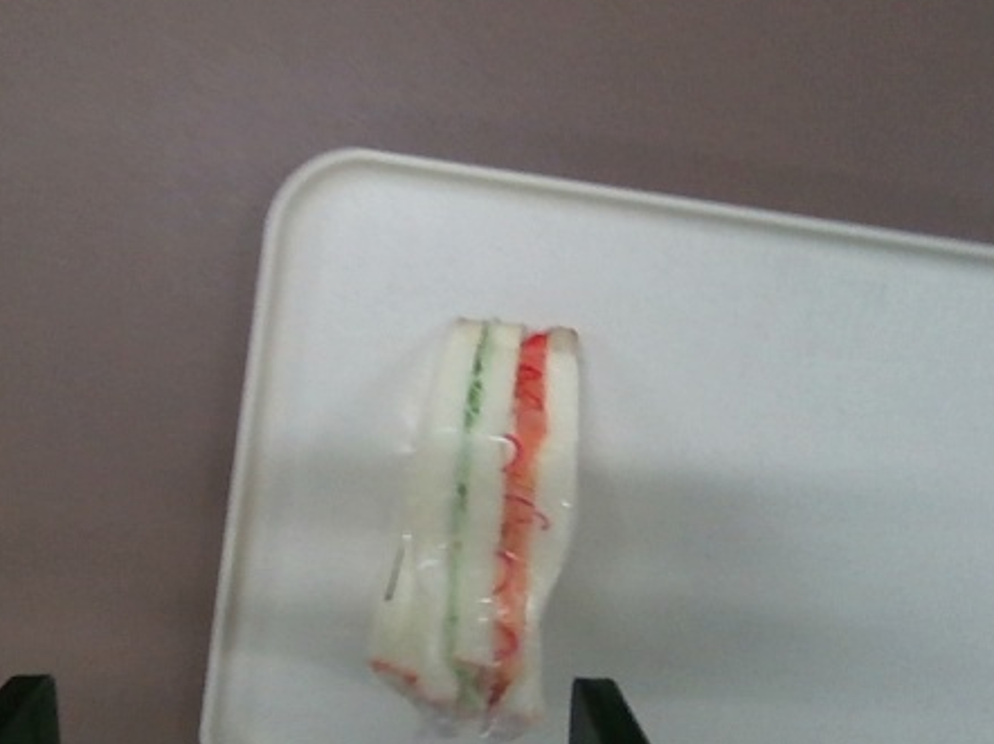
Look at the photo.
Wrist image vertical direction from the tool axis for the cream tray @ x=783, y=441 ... up
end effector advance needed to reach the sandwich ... 121 millimetres
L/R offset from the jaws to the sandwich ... right 45 millimetres
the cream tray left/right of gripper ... right
